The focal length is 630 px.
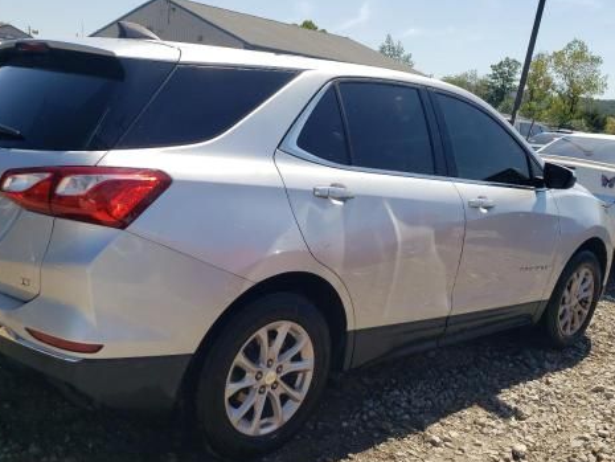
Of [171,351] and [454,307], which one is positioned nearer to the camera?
[171,351]

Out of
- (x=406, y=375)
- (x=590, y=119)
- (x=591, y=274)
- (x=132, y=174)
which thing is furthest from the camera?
(x=590, y=119)

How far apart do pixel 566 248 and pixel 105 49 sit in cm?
339

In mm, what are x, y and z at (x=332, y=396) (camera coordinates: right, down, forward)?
(142, 941, 3567)

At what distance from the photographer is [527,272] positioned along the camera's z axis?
4.10 metres

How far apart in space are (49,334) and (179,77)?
1.09 metres

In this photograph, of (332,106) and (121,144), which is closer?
(121,144)

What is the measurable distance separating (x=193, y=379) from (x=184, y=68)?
1249mm

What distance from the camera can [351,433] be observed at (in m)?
3.20

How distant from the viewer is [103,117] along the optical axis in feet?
7.50

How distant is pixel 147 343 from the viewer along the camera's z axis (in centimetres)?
227

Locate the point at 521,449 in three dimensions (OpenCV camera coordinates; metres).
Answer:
(1.11, 1.13, 3.29)

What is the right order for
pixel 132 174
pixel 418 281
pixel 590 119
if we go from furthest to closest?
pixel 590 119 → pixel 418 281 → pixel 132 174

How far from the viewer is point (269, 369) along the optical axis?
2712mm

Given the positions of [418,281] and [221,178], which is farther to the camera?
[418,281]

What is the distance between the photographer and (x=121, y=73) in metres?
2.37

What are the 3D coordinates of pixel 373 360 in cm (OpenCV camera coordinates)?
(34, 67, 326)

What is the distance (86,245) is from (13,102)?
0.88 meters

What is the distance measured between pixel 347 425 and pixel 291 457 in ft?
1.50

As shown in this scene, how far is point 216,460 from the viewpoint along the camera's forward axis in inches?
108

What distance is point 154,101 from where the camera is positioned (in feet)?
7.76

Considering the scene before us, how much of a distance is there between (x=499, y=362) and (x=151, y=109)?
3185mm

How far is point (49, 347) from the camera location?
2191 mm
